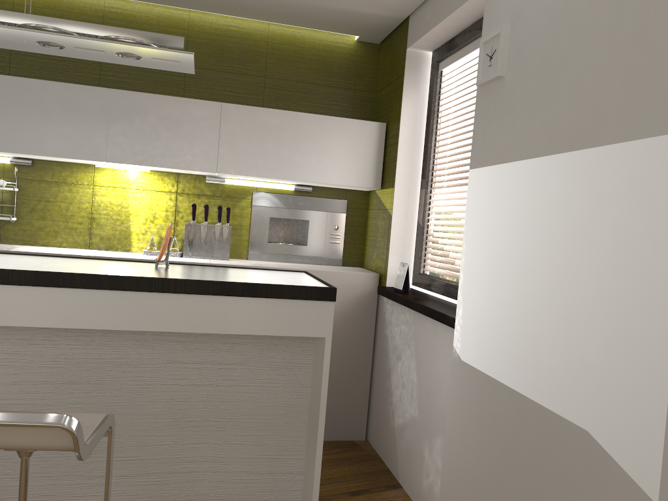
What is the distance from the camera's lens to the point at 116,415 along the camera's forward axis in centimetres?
228

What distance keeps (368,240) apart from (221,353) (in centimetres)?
190

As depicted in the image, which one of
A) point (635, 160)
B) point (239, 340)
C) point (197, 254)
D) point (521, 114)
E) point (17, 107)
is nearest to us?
point (635, 160)

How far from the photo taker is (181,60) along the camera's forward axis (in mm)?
2331

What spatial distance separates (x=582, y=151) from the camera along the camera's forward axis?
1648mm

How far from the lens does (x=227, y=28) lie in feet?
12.6

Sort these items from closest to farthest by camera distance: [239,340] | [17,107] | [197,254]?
[239,340] < [17,107] < [197,254]

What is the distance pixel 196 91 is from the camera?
3.81 metres

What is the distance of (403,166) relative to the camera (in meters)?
3.58

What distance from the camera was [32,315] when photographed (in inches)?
78.8

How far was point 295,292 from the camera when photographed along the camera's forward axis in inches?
86.6

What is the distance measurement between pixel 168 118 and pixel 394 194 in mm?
1441

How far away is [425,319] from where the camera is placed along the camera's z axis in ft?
9.74

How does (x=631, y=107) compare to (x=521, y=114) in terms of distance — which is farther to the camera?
(x=521, y=114)

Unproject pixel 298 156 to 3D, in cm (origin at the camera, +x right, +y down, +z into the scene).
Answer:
(-22, -59, 366)

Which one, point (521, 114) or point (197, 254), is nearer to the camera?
point (521, 114)

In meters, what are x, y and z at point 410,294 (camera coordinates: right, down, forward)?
(0.43, 0.25, 3.28)

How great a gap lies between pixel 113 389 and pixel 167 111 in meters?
1.83

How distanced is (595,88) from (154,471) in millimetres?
2102

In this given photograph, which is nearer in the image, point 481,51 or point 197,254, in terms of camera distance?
point 481,51

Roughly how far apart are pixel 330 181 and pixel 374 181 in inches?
11.5

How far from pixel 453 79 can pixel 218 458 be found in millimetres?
10737

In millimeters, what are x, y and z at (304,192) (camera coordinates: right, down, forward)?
(-206, -401, 4018)
